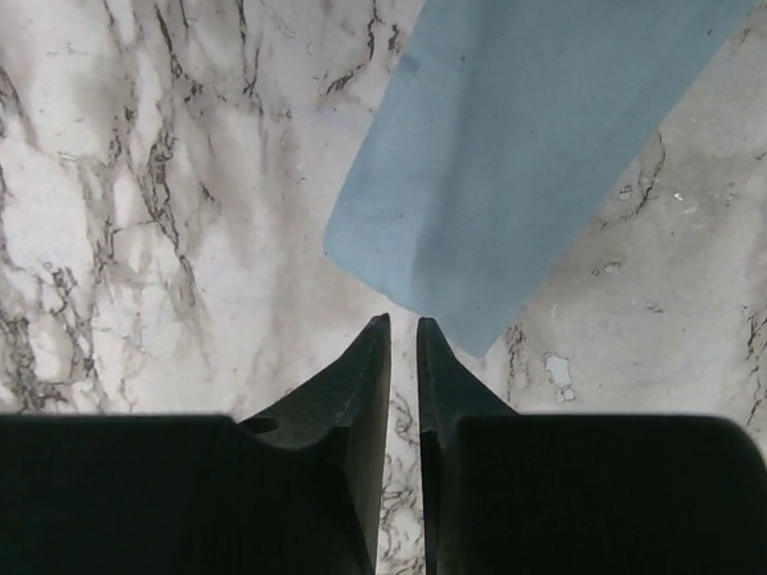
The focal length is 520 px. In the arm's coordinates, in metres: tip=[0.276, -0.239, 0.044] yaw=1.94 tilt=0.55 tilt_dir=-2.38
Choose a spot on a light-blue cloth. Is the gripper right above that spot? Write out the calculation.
Light-blue cloth: pixel (553, 52)
Going straight down, the gripper lands at: (427, 289)
Offset right in the image ≈ 0.036 m
Offset up in the image ≈ 0.074 m
Image right, in the arm's axes = (cos(yaw), sin(yaw)) = (cos(1.94), sin(1.94)) = (-0.361, 0.933)
Image up, in the arm's axes = (-sin(yaw), cos(yaw)) = (-0.933, -0.361)
Move = offset right * image right + offset up * image up = 0.036 * (-0.361, 0.933) + 0.074 * (-0.933, -0.361) = (-0.082, 0.007) m
New position = tip + move = (0.276, -0.239) + (-0.082, 0.007) = (0.194, -0.232) m
Length of the move = sqrt((-0.082)^2 + 0.007^2) = 0.082 m
Lined up (within 0.02 m)? 0.082 >= 0.02, so no
